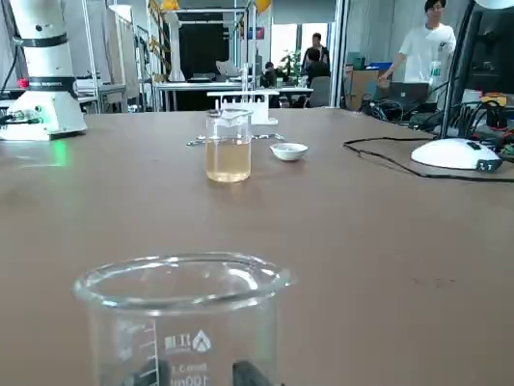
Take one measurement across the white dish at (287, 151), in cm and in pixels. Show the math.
True size: about 5.5 cm
Edge pixels: (274, 152), (305, 152)
Size in the image = 305 - 274 = 31 px
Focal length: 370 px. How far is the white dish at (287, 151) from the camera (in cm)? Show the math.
Distance = focal length * true size / size in the image = 370 * 5.5 / 31 = 65.6 cm
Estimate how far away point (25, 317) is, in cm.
25.8
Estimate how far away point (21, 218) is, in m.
0.437
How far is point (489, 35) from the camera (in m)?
1.169
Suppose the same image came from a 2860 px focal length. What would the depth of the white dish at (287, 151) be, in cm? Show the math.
Distance = focal length * true size / size in the image = 2860 * 5.5 / 31 = 507.4 cm
